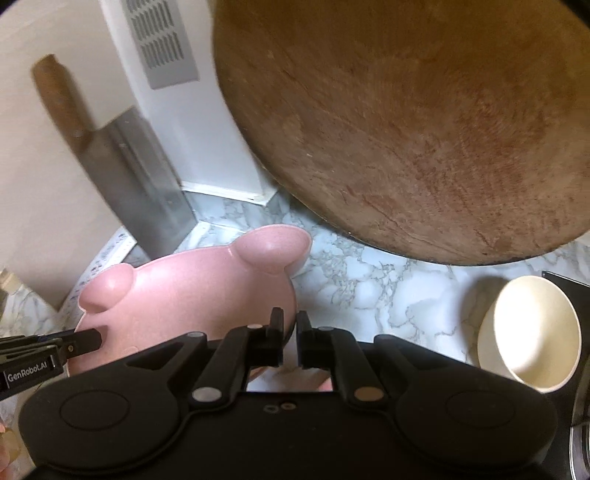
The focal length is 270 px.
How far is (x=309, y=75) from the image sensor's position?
0.16m

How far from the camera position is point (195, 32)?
169mm

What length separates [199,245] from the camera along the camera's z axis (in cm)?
35.3

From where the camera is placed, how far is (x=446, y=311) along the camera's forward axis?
239 mm

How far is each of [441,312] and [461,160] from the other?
15.0cm

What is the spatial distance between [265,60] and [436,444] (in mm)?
213

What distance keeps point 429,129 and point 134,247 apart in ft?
1.09

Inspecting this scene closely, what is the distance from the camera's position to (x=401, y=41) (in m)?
0.12

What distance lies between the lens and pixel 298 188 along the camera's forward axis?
256 millimetres

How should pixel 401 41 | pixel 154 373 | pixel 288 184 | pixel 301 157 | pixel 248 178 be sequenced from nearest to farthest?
pixel 154 373 → pixel 401 41 → pixel 301 157 → pixel 288 184 → pixel 248 178

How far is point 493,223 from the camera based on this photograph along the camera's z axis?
19.9 centimetres

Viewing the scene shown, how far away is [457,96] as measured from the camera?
0.13 metres

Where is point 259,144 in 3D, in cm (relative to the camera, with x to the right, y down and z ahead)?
(-2.6, -9.3, 22.6)

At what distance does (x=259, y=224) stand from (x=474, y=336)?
27.3 cm

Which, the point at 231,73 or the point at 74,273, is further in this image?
the point at 74,273

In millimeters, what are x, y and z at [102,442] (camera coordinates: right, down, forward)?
(-35, 36, 33)

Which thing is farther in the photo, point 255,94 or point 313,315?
point 313,315

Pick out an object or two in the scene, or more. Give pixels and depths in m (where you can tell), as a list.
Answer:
- cream bowl (531,332)
- big round wooden board (424,122): 0.159 m
- marble-patterned counter (387,288): 0.269 m
- cleaver (144,185): 0.289 m
